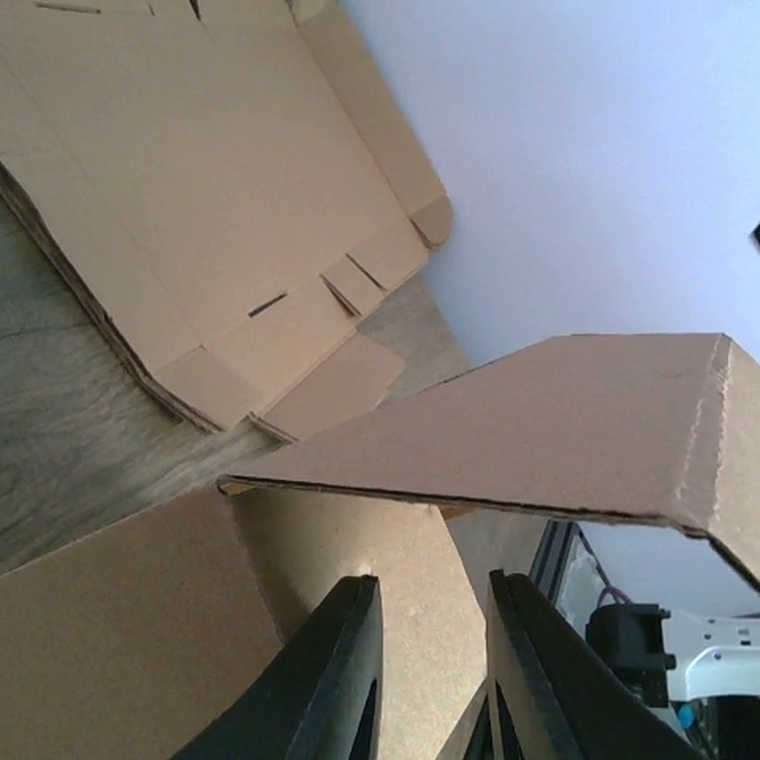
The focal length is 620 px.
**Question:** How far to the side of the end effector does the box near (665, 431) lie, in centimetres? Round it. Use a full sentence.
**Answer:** Measured sideways from the fingers, the position of the box near (665, 431) is 4cm to the right.

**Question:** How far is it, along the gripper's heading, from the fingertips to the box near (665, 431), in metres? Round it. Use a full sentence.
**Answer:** Only counting the approach direction, the box near (665, 431) is forward of the fingertip plane by 0.02m.

